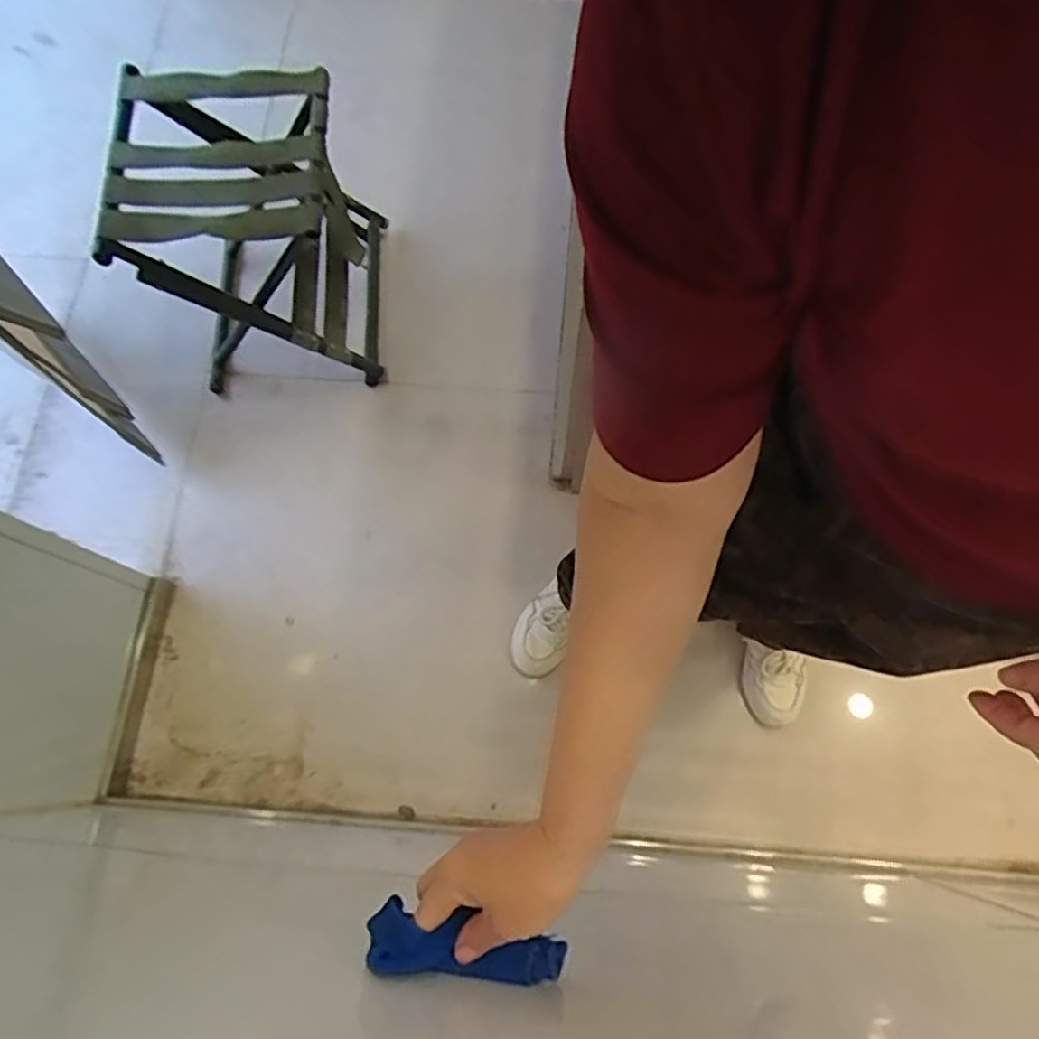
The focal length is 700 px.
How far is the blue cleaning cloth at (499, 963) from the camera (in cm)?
42.7
